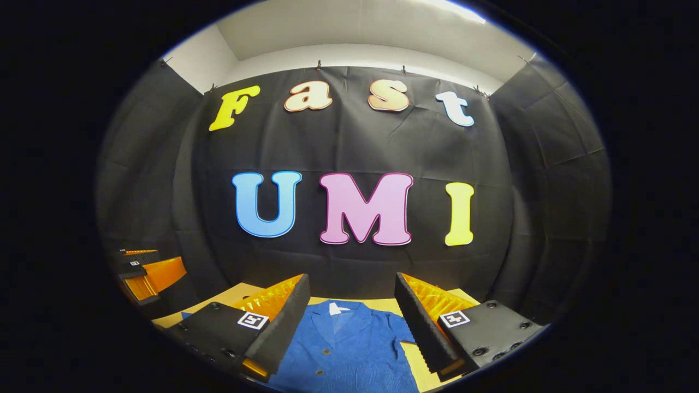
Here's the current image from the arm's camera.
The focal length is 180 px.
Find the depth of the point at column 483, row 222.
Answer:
26.6 in
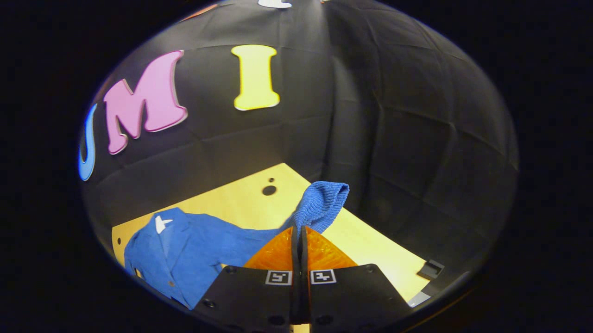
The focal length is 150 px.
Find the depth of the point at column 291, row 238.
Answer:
4.4 in
